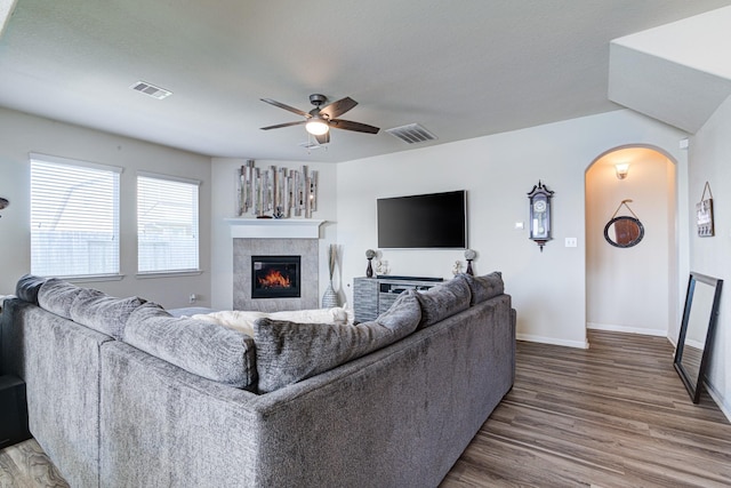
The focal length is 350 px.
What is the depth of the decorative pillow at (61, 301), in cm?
208.6
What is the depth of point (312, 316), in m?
1.707
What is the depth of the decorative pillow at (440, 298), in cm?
200.4
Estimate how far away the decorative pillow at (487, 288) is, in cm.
253.7
